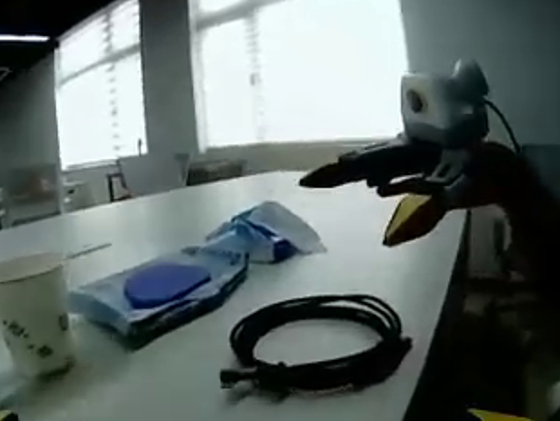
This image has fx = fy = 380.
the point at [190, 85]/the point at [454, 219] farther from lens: the point at [190, 85]
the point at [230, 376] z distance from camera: 0.22 m
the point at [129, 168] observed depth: 1.91 m
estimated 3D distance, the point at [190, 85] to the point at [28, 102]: 3.17 m
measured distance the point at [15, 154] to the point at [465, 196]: 6.22 m
